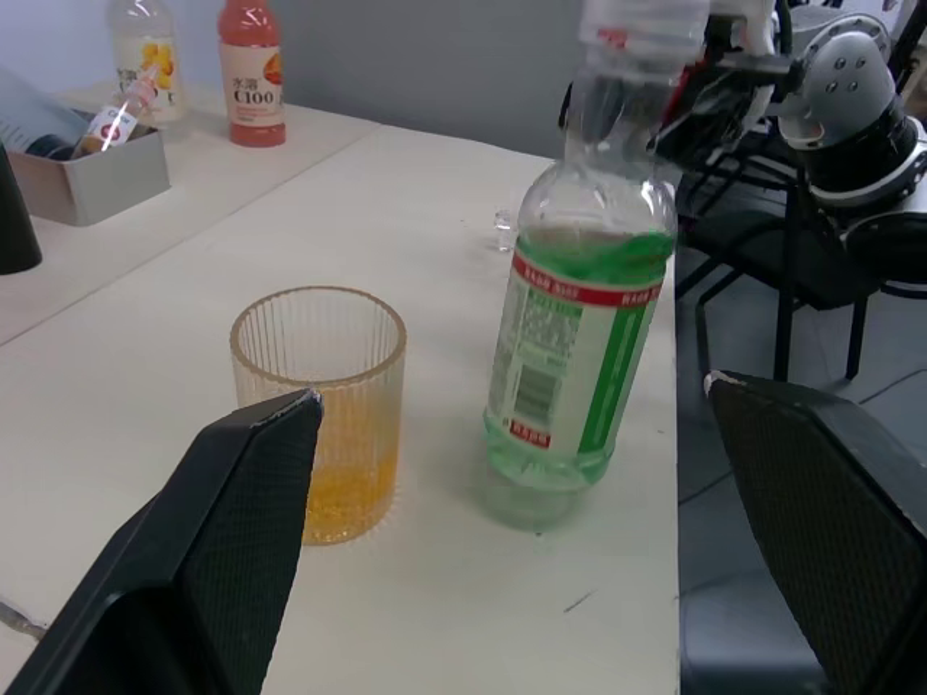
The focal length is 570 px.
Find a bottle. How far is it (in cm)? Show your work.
Position in the image: (252, 68)
Edge pixels: (223, 75), (282, 71)
Apparent size = sqrt((282 - 223)^2 + (75 - 71)^2) = 59 px
Actual size ≈ 6.2 cm
Distance from the camera = focal length * actual size / apparent size = 570 * 6.2 / 59 = 59.9 cm
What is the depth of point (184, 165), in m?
0.572
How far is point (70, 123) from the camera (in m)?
0.487
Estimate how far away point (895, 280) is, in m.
0.351
